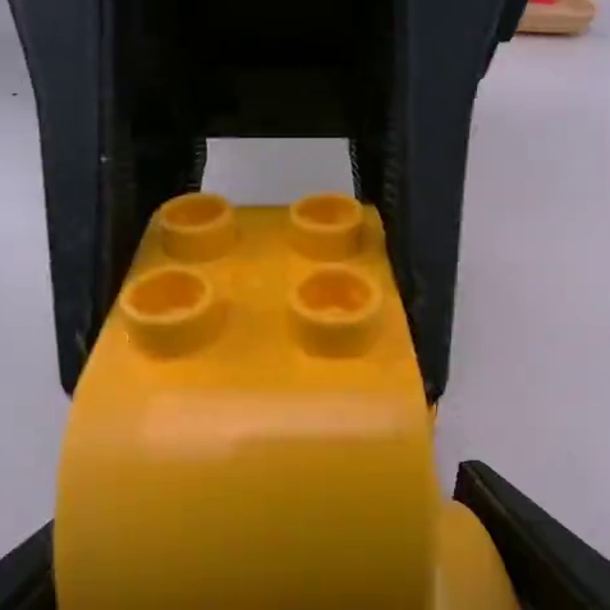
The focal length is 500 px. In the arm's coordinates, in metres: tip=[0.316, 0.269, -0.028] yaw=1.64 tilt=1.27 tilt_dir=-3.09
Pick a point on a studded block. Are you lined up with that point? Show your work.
Studded block: at (250, 495)
Where the gripper would land if lowered vertically: (305, 492)
Gap right in the image ≈ -0.008 m
Gap up in the image ≈ -0.024 m
Image right, in the arm's axes = (cos(yaw), sin(yaw)) = (cos(1.64), sin(1.64)) = (-0.069, 0.998)
Image up, in the arm's axes = (-sin(yaw), cos(yaw)) = (-0.998, -0.069)
Move = gap right × image right + gap up × image up = -0.008 × (-0.069, 0.998) + (-0.024) × (-0.998, -0.069) = (0.025, -0.006) m
New position = tip + move = (0.316, 0.269) + (0.025, -0.006) = (0.341, 0.263) m
Distance to move = √(0.025² + (-0.006)²) = 0.026 m
Lined up (within 0.02 m)? 0.026 ≥ 0.02, so no
